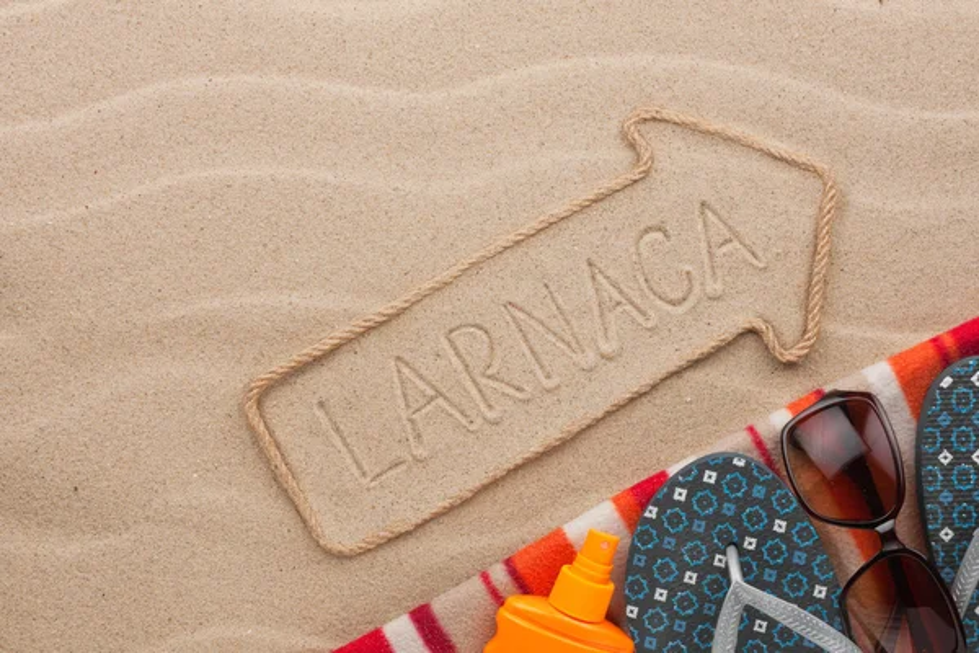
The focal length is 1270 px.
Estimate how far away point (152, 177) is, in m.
0.602
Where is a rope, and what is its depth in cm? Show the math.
Position in the image: (514, 240)
Edge pixels: (270, 461), (832, 177)
Apparent span = √((832 − 270)² + (461 − 177)²) = 630 px
True span ≈ 29.6 cm
Distance from the camera = focal length × true span / apparent span = 1270 × 29.6 / 630 = 59.7 cm
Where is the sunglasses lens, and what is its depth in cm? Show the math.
Position in the image: (844, 462)
Edge pixels: (819, 410), (870, 519)
Apparent span = √((870 − 819)² + (519 − 410)²) = 120 px
True span ≈ 5.5 cm
Distance from the camera = focal length × true span / apparent span = 1270 × 5.5 / 120 = 58.2 cm
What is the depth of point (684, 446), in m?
0.601
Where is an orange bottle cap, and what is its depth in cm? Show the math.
Position in the image: (588, 580)
Edge pixels: (573, 617), (606, 533)
Apparent span = √((606 − 573)² + (617 − 533)²) = 90 px
True span ≈ 4.0 cm
Distance from the camera = focal length × true span / apparent span = 1270 × 4.0 / 90 = 56.4 cm
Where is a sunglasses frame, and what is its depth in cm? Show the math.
Position in the image: (870, 524)
Edge pixels: (818, 400), (955, 652)
Apparent span = √((955 − 818)² + (652 − 400)²) = 287 px
True span ≈ 13.1 cm
Distance from the camera = focal length × true span / apparent span = 1270 × 13.1 / 287 = 58.0 cm
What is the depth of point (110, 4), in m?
0.605
